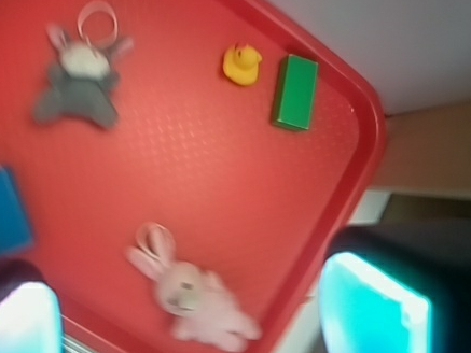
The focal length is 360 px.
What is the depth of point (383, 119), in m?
0.316
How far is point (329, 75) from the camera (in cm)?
31.8
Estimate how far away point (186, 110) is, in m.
0.293
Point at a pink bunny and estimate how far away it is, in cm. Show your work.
Pixel: (193, 294)
Opposite edges: (138, 235), (234, 352)
Apparent span = √((234 - 138)² + (352 - 235)²) = 151 px
Actual span ≈ 11.2 cm
Depth = focal length × actual span / apparent span = 360 × 11.2 / 151 = 26.7 cm
